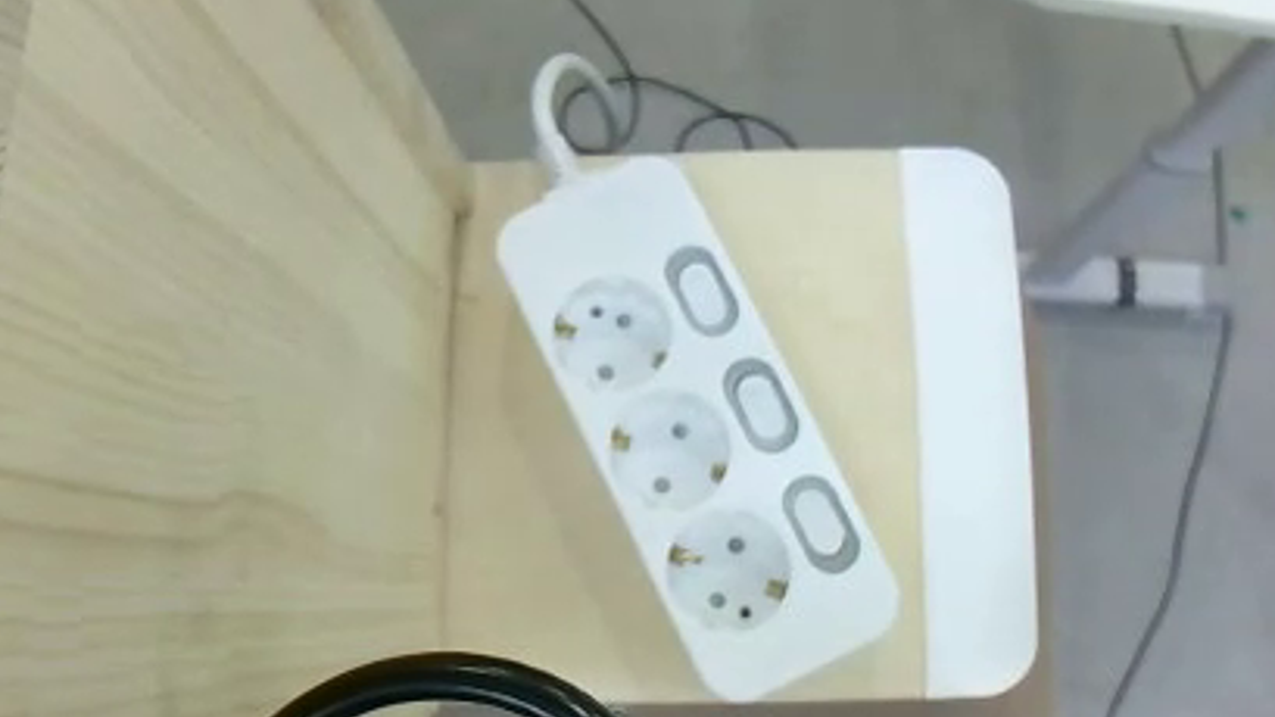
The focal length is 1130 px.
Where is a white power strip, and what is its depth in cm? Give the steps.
Position in the image: (759, 547)
Opposite edges: (572, 178), (818, 669)
Apparent size = sqrt((818 - 572)^2 + (669 - 178)^2) = 549 px
True size: about 17.4 cm
Depth = focal length * true size / apparent size = 1130 * 17.4 / 549 = 35.8 cm
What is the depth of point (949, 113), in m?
1.317
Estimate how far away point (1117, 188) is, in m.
0.959
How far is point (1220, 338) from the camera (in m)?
1.296
